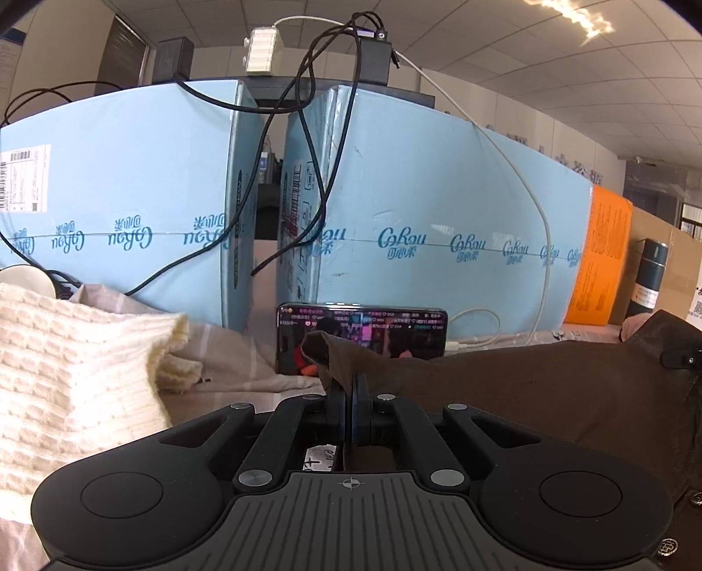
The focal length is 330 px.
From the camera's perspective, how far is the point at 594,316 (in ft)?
1.845

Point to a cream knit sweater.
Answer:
(75, 374)

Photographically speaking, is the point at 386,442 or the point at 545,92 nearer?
the point at 386,442

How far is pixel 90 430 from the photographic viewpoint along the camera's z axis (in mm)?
145

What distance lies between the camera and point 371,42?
0.288 meters

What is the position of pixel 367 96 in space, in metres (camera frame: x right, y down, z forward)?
(0.012, -0.179, 0.245)

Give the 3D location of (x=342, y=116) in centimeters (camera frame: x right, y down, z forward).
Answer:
(-1.0, -15.5, 24.3)

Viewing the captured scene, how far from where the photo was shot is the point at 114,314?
0.214 metres

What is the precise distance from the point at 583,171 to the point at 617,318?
5.323 m

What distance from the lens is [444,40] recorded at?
96.91 inches

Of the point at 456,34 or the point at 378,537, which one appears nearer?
the point at 378,537

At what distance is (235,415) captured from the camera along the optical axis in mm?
86

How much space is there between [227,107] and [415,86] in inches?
167.76

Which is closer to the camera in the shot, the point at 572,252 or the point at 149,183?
the point at 149,183

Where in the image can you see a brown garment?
(549, 387)

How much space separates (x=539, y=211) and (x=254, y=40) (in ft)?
1.332

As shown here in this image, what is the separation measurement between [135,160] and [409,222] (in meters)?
0.265

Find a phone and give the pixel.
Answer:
(364, 338)

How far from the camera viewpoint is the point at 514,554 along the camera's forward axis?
0.118ft

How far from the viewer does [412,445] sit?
0.070 m
